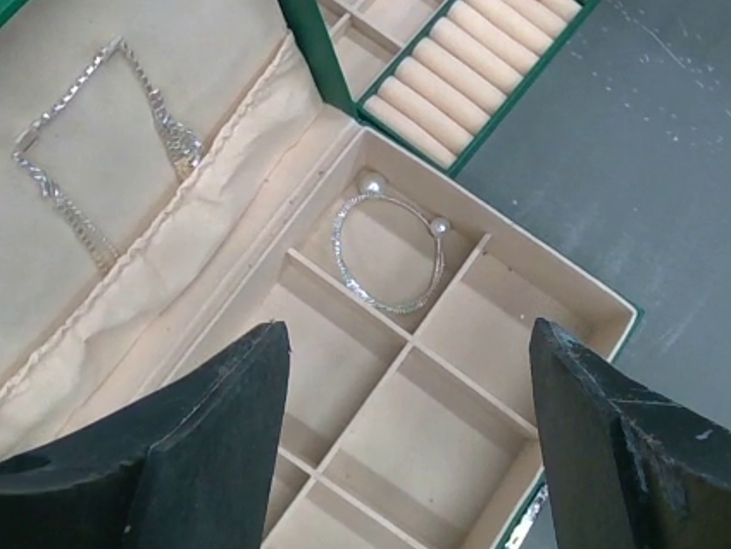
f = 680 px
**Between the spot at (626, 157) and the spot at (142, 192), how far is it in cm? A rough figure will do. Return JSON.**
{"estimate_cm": 28}

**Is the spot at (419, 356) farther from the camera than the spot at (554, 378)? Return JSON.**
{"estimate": true}

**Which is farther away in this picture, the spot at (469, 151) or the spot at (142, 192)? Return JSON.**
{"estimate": "spot at (469, 151)"}

